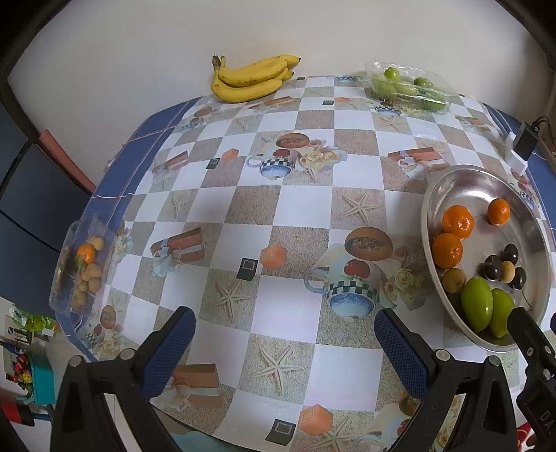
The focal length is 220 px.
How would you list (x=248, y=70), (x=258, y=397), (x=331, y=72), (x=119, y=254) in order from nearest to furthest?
(x=258, y=397)
(x=119, y=254)
(x=248, y=70)
(x=331, y=72)

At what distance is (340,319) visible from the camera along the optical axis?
0.609 ft

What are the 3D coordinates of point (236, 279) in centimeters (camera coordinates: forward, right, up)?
(23.1, -4.7, -5.8)

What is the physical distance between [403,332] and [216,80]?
57.6 cm

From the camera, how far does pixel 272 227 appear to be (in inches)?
10.03

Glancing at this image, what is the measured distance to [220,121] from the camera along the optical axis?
1.363 ft

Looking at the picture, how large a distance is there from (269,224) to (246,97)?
1.139 ft

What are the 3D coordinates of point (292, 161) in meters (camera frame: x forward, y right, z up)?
(0.300, 0.020, 0.093)

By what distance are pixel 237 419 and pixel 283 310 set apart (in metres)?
0.128

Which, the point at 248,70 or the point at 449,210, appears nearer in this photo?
the point at 449,210

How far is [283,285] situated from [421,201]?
0.649 ft

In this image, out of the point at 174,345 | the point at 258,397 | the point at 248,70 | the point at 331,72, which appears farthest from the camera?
the point at 331,72

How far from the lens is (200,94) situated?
1.778 feet

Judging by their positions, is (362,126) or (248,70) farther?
(248,70)

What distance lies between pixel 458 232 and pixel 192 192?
364 millimetres

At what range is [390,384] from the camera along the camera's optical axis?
0.138 m

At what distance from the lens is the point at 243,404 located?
154 mm

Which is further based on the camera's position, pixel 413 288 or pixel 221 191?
pixel 221 191

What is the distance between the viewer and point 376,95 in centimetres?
35.7

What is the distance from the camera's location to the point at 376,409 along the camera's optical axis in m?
0.126

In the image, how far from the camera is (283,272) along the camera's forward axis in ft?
0.729

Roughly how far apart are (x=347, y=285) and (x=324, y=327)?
48 mm

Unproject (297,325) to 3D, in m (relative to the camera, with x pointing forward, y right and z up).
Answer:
(0.192, 0.019, -0.096)
